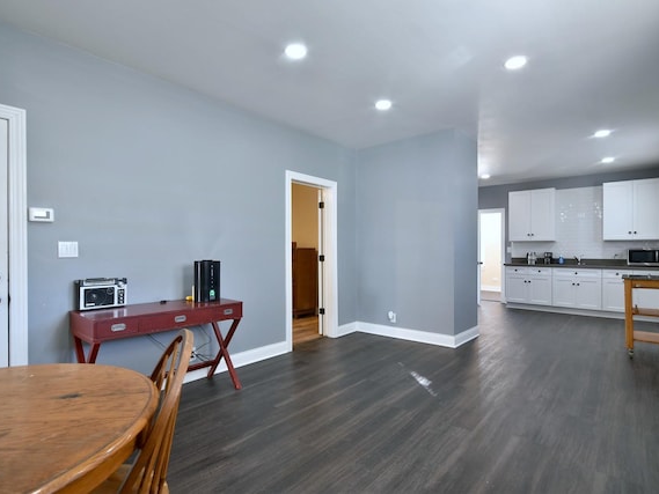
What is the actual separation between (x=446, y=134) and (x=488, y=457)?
11.5ft

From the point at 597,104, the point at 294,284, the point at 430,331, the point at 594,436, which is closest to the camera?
the point at 594,436

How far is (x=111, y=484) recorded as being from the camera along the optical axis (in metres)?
1.17

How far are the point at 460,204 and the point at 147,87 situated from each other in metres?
3.53

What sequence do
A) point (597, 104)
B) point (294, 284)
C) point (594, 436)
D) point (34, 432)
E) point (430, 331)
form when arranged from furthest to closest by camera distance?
point (294, 284) → point (430, 331) → point (597, 104) → point (594, 436) → point (34, 432)

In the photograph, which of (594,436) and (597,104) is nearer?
(594,436)

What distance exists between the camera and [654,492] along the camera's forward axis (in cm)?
177

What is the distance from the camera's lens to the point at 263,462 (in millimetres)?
2075

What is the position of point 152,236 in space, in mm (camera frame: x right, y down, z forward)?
(-1482, -88, 3137)

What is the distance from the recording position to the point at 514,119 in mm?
4051

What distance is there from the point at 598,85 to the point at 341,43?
7.68 feet

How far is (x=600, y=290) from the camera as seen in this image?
20.2 feet

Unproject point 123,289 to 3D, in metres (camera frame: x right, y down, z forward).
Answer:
(-1.57, 0.33, 2.86)

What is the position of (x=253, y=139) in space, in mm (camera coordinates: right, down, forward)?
(-805, -1138, 3934)

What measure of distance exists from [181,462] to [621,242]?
7.63 m

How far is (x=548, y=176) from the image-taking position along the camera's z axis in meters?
7.00

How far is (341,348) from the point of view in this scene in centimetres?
438

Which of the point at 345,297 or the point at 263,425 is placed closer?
the point at 263,425

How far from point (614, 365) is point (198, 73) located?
189 inches

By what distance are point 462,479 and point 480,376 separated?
165 centimetres

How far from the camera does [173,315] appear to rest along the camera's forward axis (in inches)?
109

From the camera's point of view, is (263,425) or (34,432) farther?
(263,425)

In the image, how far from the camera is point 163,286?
10.5 ft
